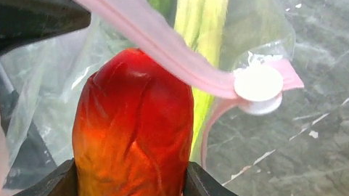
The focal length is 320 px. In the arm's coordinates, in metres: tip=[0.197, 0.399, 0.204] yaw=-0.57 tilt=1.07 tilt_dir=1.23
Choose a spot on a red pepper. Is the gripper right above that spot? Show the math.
Red pepper: at (133, 150)
Where the gripper would land: (132, 169)
Error right in the picture ≈ 0.015 m
Error up in the picture ≈ 0.005 m
Picture right, in the arm's axes = (cos(yaw), sin(yaw)) = (cos(-0.57), sin(-0.57)) = (0.842, -0.540)
Picture up, in the arm's axes = (-sin(yaw), cos(yaw)) = (0.540, 0.842)
Move = error right * picture right + error up * picture up = 0.015 * (0.842, -0.540) + 0.005 * (0.540, 0.842) = (0.015, -0.004) m
New position = tip + move = (0.197, 0.399) + (0.015, -0.004) = (0.212, 0.395) m
Distance to move = sqrt(0.015^2 + (-0.004)^2) = 0.016 m
Lined up (within 0.02 m)? 0.016 < 0.02, so yes
